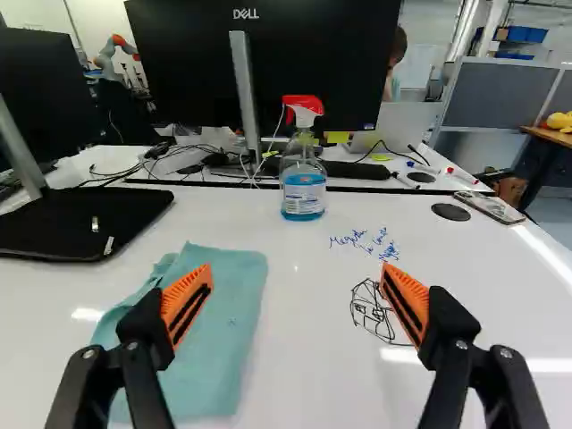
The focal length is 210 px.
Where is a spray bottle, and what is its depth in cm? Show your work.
Location: (302, 174)
Endpoints: (303, 96), (303, 220)
Size in the image = 220 - 96 = 124 px
True size: about 26.0 cm
Distance from the camera = focal length * true size / size in the image = 210 * 26.0 / 124 = 44.0 cm
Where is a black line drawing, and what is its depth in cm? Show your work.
Location: (372, 313)
Endpoints: (356, 285), (388, 344)
Size in the image = sqrt((388 - 356)^2 + (344 - 285)^2) = 67 px
True size: about 9.6 cm
Distance from the camera = focal length * true size / size in the image = 210 * 9.6 / 67 = 30.1 cm
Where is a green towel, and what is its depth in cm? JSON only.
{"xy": [201, 380], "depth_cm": 23.2}
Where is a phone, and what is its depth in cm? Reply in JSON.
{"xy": [492, 206], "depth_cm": 56.4}
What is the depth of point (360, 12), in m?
0.513
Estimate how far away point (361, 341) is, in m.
0.286
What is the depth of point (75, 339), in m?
0.281
